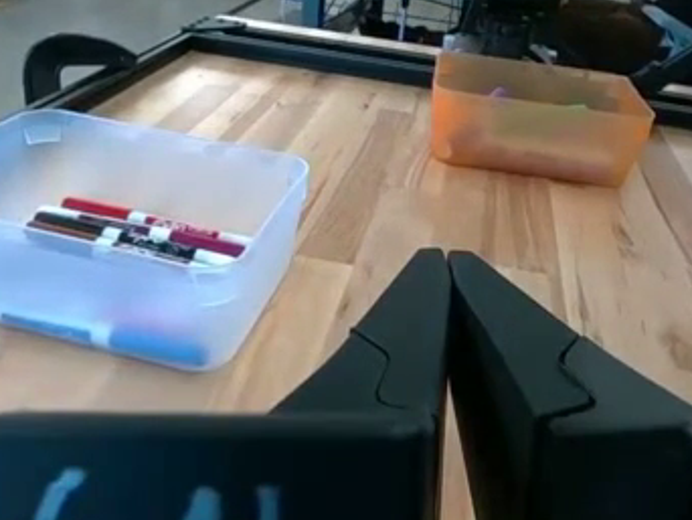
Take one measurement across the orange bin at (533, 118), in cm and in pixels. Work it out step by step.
Physical size ~ 17.8 cm
Opposite edges: (434, 105), (648, 135)
Size in the image = sqrt((648 - 434)**2 + (135 - 105)**2) = 216 px
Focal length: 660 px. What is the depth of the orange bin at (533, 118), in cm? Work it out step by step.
Distance from the camera = focal length * physical size / size in the image = 660 * 17.8 / 216 = 54.4 cm
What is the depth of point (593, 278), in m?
0.432
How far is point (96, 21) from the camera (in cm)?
386.3
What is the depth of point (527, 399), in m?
0.064
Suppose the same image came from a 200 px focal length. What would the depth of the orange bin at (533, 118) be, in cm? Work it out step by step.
Distance from the camera = focal length * physical size / size in the image = 200 * 17.8 / 216 = 16.5 cm
